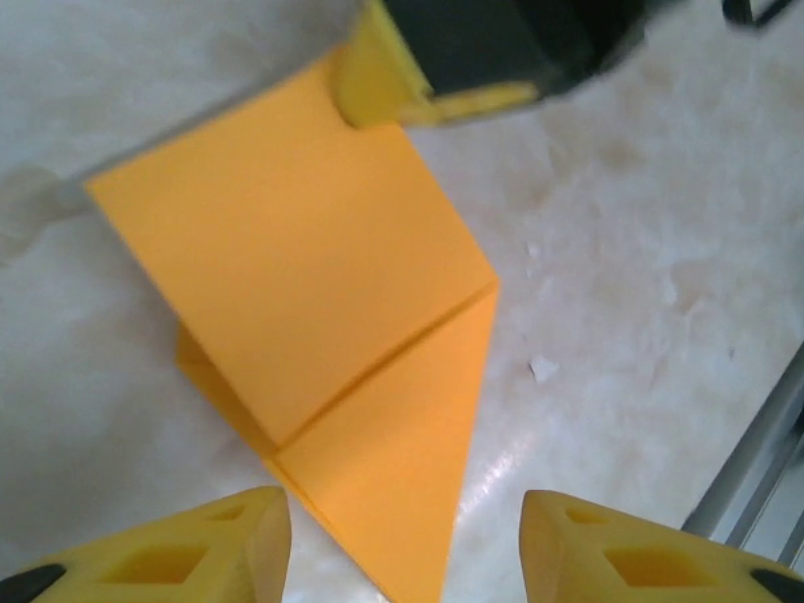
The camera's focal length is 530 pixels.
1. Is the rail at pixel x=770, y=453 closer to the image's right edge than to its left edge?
yes
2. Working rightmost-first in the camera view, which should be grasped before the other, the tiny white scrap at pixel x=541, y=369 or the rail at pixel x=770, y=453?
the rail
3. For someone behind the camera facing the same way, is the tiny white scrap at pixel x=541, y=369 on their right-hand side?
yes
